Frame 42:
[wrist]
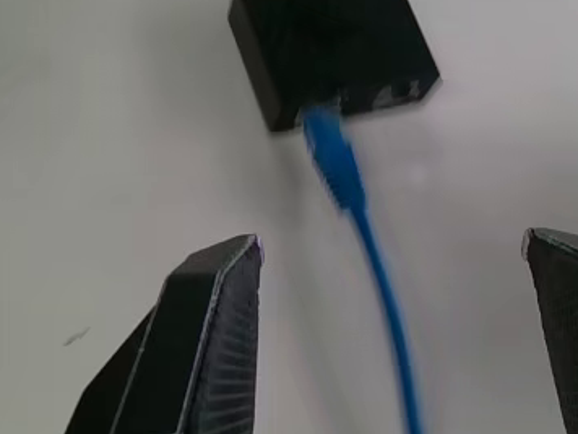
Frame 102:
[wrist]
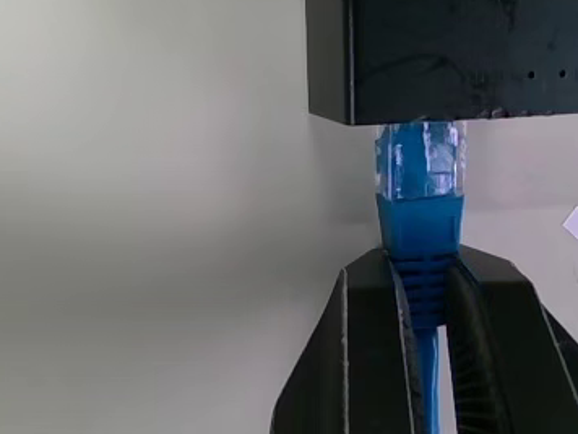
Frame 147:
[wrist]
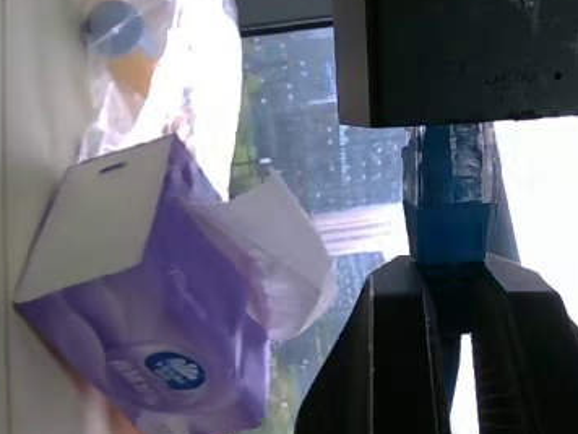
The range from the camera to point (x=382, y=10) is 67 mm.
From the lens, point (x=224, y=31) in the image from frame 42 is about 193 mm away.
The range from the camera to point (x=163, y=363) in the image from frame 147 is 266 mm.
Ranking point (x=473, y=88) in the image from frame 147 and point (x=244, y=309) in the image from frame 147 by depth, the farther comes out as point (x=244, y=309) in the image from frame 147.
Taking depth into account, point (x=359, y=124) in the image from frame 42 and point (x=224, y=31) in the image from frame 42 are 49 mm apart.
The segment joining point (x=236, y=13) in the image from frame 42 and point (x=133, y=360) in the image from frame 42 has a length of 143 mm.
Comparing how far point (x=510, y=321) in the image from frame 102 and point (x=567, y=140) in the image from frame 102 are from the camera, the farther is point (x=567, y=140) in the image from frame 102.
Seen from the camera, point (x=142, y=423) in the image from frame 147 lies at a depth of 297 mm.
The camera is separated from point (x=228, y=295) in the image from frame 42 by 77 mm.
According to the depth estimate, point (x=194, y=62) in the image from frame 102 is 91 mm from the camera.
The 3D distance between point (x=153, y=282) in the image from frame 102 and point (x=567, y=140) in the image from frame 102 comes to 73 mm.
